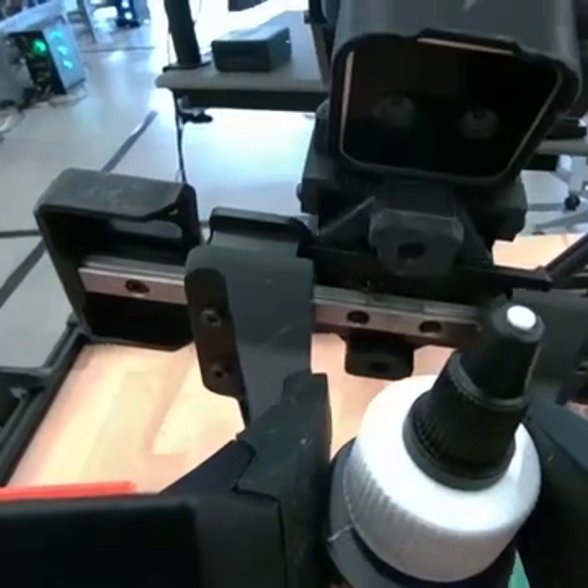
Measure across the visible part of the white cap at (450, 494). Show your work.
Real size ~ 2.5 cm
Endpoints: (357, 441), (516, 531)
Apparent size = sqrt((516 - 357)**2 + (531 - 441)**2) = 183 px
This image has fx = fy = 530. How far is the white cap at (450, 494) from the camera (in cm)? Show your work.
Distance = focal length * real size / apparent size = 530 * 2.5 / 183 = 7.2 cm
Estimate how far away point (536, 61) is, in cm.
10.3
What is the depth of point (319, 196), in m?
0.139
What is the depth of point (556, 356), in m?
0.122
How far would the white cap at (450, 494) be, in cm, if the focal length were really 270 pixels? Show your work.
Distance = focal length * real size / apparent size = 270 * 2.5 / 183 = 3.7 cm
